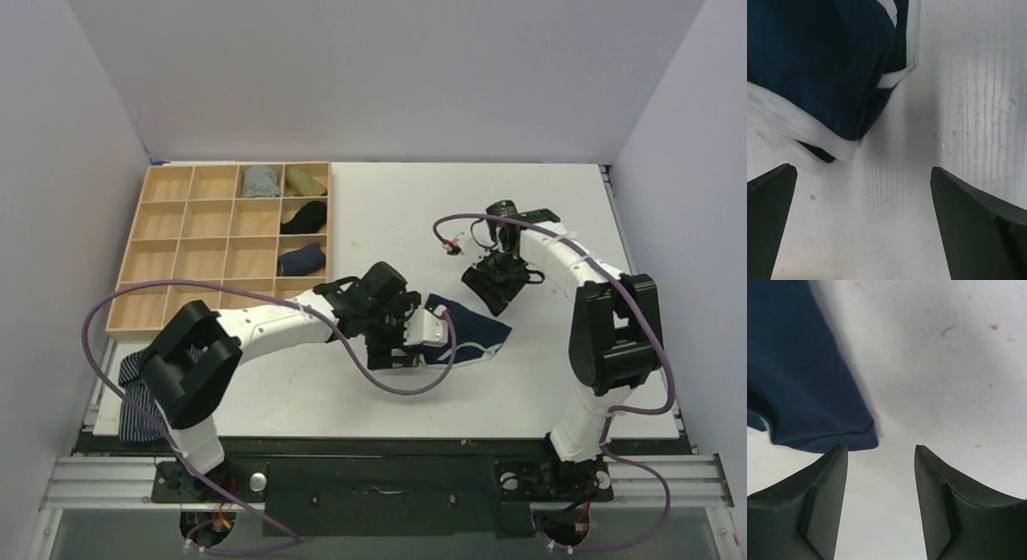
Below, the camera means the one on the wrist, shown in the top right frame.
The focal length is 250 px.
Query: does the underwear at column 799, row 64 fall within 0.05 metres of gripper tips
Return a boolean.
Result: False
